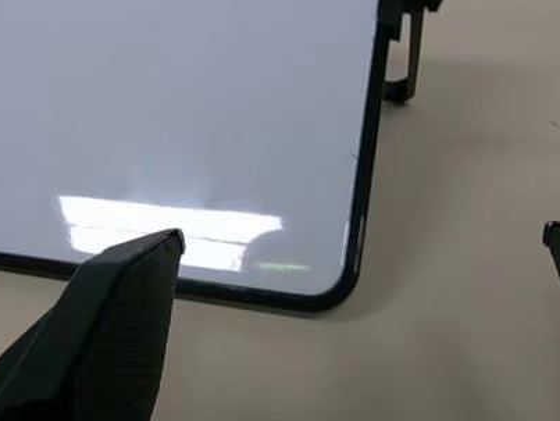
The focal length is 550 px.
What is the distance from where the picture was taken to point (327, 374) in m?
0.160

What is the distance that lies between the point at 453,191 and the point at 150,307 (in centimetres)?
15.0

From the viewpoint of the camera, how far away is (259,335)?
0.170 m

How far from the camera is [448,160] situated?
221 millimetres

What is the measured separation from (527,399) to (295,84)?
0.396 feet

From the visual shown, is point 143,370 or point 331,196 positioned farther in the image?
point 331,196

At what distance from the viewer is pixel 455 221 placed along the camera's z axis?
19.3 centimetres

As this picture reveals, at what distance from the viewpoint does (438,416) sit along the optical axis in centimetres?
14.9

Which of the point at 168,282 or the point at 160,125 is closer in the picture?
the point at 168,282

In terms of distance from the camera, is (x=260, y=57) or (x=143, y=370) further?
(x=260, y=57)

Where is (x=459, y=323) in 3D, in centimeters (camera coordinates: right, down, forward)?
(5.6, 3.5, 16.9)

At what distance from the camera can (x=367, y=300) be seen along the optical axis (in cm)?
17.7

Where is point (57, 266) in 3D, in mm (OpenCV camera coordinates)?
(-72, 18, 183)

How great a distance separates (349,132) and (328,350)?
2.74 inches

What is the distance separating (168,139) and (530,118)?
0.163m

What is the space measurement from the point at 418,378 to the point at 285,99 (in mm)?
99

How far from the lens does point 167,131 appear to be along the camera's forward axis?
190mm

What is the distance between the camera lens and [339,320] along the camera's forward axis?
0.174m

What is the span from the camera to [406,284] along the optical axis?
179 millimetres

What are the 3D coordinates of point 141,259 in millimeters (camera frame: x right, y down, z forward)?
(-21, 7, 83)

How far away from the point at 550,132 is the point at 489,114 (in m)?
0.028
